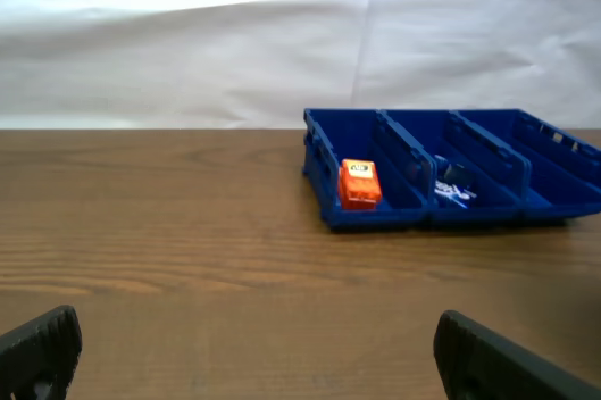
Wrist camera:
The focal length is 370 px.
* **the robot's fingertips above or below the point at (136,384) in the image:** above
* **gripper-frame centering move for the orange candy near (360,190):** 9.6 centimeters right, 9.0 centimeters down
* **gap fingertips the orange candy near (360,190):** 30.8 centimeters
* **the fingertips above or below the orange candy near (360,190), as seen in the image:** below
